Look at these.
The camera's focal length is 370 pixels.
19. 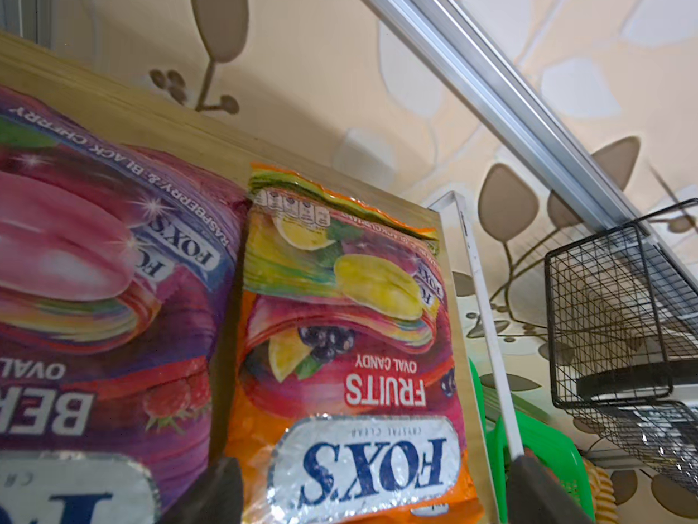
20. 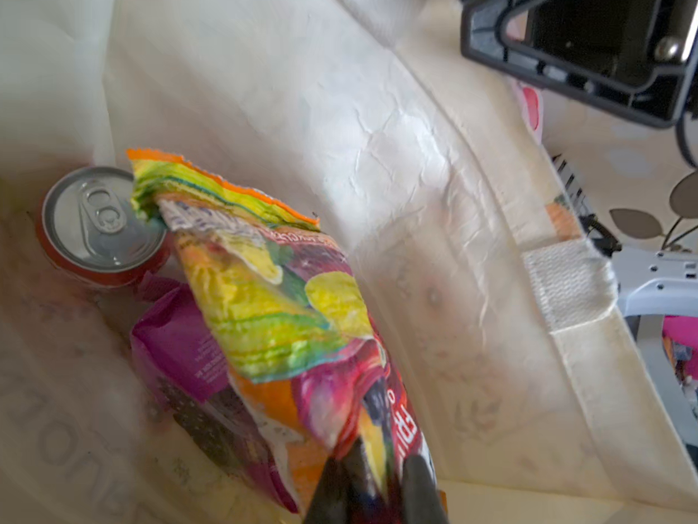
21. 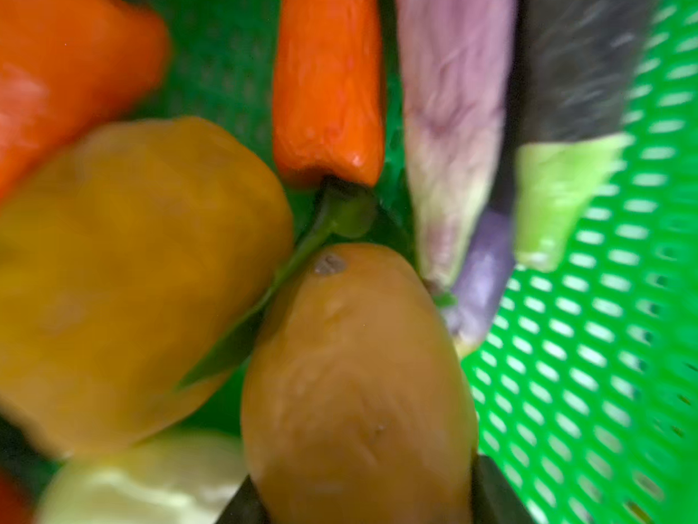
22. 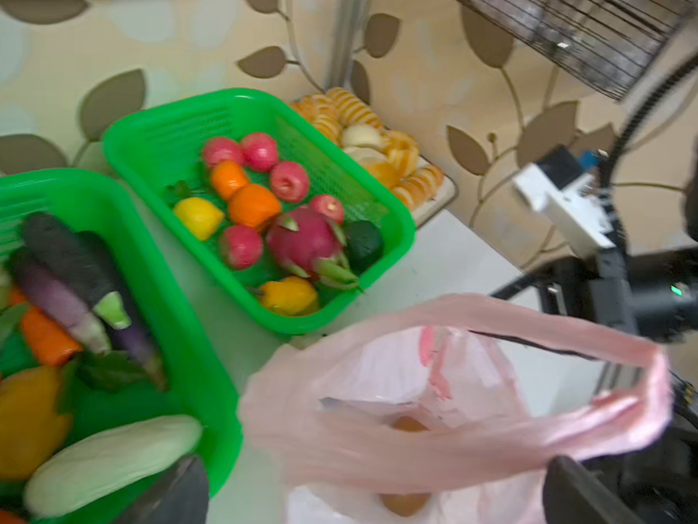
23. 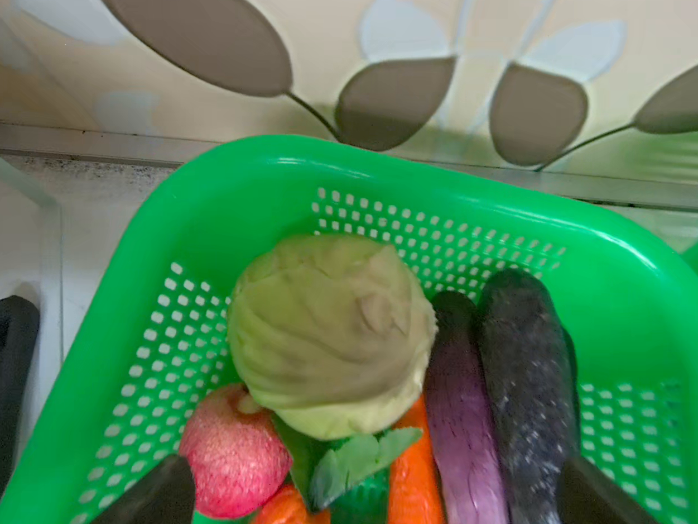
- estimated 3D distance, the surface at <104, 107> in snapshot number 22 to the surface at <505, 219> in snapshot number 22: 66.6 centimeters.
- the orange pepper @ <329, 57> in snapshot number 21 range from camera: 9.9 centimeters.
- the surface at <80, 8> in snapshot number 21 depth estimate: 8.5 centimeters.
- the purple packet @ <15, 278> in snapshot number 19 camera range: 11.1 centimeters.
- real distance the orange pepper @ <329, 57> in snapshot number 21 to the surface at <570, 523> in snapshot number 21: 14.0 centimeters.
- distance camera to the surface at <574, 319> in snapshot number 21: 11.4 centimeters.
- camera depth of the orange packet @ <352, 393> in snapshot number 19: 14.7 centimeters.
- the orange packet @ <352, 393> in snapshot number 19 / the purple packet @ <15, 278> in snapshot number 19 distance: 11.0 centimeters.
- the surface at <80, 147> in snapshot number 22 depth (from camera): 54.5 centimeters.
